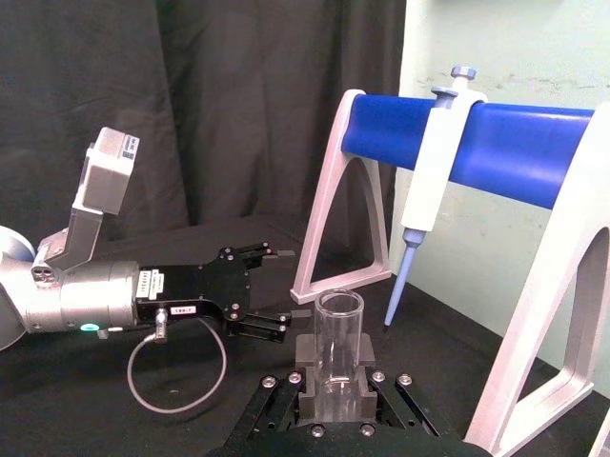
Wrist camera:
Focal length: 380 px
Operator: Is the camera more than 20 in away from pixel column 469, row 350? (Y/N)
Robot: N
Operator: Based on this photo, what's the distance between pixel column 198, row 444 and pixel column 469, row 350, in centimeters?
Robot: roughly 31.1 cm
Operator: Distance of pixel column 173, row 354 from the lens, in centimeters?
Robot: roughly 42.6 cm
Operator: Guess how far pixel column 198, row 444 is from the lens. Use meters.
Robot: roughly 0.326 m
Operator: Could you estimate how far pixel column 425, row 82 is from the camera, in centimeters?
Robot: roughly 80.9 cm
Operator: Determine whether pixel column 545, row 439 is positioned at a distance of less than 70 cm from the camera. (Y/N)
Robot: Y
